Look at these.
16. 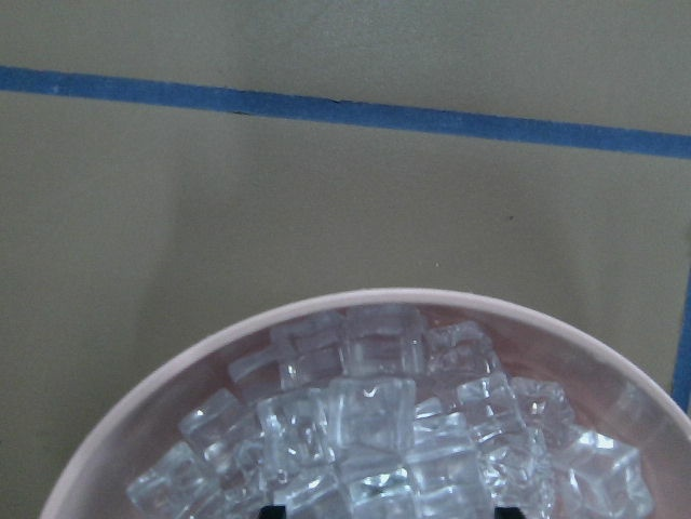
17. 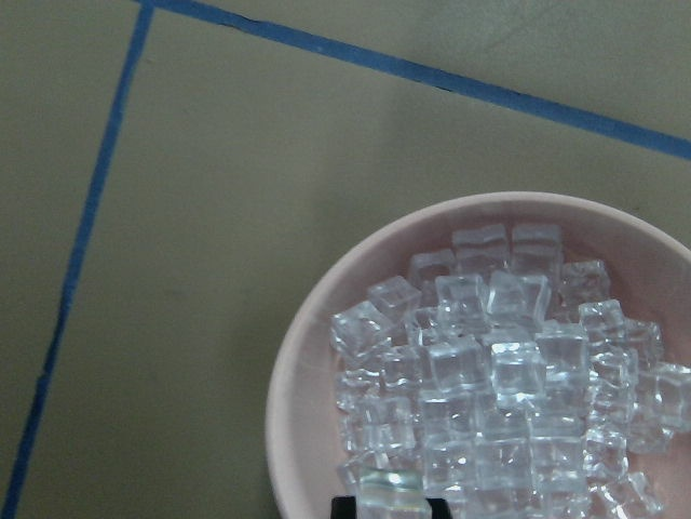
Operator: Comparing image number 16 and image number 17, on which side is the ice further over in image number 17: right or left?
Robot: Right
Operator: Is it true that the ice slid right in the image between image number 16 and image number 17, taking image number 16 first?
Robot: Yes
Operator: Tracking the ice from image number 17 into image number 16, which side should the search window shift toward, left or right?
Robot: Left
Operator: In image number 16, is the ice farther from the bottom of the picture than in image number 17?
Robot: No
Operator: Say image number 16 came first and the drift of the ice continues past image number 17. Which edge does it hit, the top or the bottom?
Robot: The top
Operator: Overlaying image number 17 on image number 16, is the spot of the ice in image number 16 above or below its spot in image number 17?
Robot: Below
